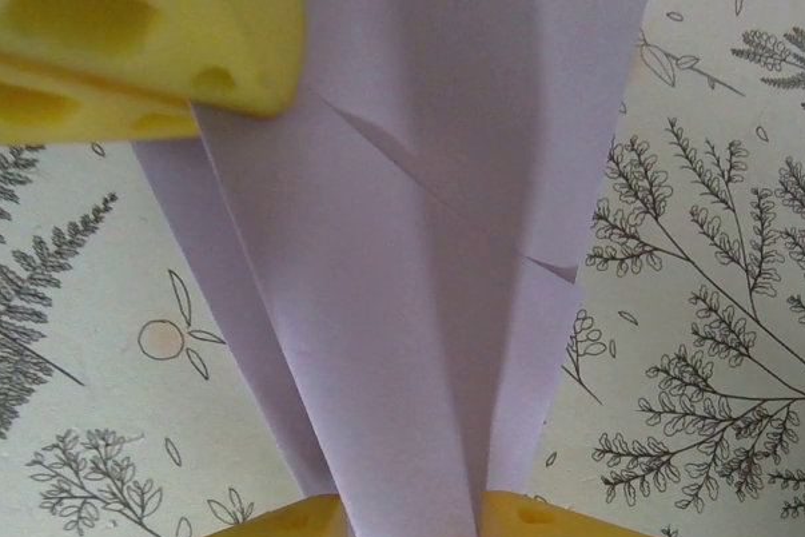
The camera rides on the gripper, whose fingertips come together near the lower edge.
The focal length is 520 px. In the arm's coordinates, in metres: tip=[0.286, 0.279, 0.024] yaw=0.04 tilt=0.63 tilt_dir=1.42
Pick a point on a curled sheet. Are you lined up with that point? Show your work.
Curled sheet: pixel (394, 226)
Spot straight below the gripper: (413, 517)
Gap right in the picture: about -0.004 m
Gap up in the picture: about 0.052 m
Picture right, in the arm's axes = (cos(yaw), sin(yaw)) = (cos(0.04), sin(0.04)) = (0.999, 0.040)
Picture up, in the arm's axes = (-sin(yaw), cos(yaw)) = (-0.040, 0.999)
Move = gap right * picture right + gap up * picture up = -0.004 * (0.999, 0.040) + 0.052 * (-0.040, 0.999) = (-0.006, 0.052) m
New position = tip + move = (0.286, 0.279) + (-0.006, 0.052) = (0.280, 0.331) m
Length of the move = sqrt((-0.006)^2 + 0.052^2) = 0.052 m
Lined up (within 0.02 m)? 0.052 >= 0.02, so no
